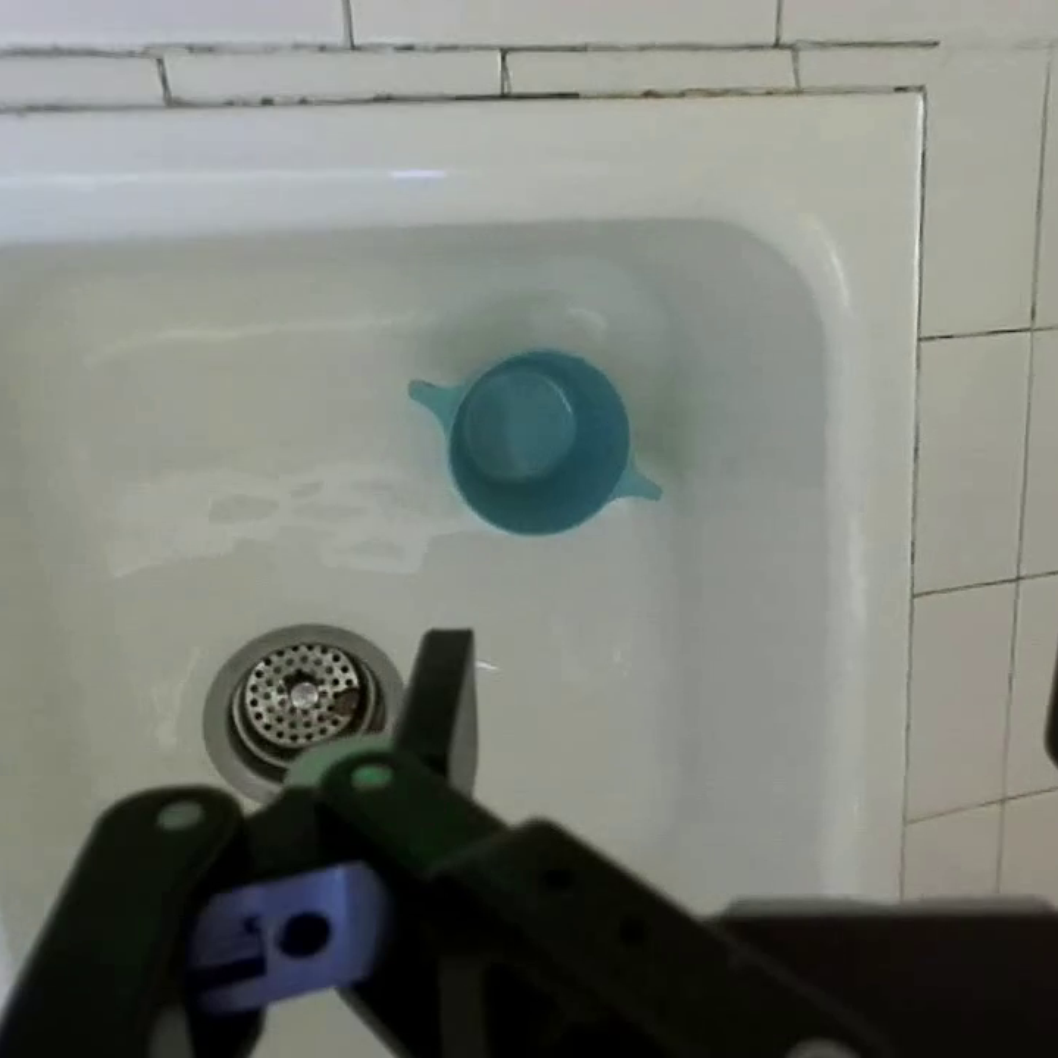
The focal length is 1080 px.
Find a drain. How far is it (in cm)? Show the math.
Pixel: (303, 688)
Opposite edges: (209, 749), (378, 650)
Size in pixels = √((378 - 209)² + (749 - 650)²) = 196 px
Real size ≈ 10.9 cm
Depth = focal length × real size / size in pixels = 1080 × 10.9 / 196 = 60.1 cm
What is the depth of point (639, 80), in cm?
39.1
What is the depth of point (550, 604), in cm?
62.6
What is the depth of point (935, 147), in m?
0.435
